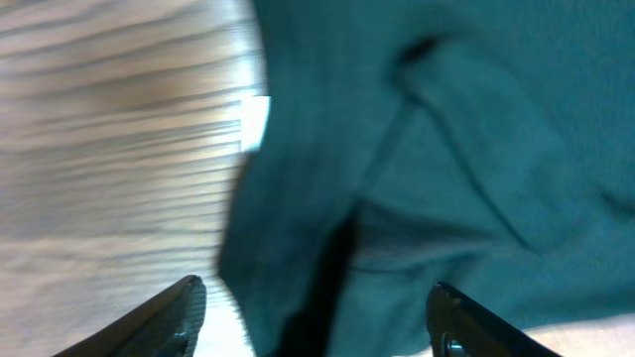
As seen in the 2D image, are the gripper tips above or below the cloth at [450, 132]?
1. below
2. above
1. below
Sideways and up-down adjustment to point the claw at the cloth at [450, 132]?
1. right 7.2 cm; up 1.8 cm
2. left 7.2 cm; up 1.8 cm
1. right 7.2 cm; up 1.8 cm
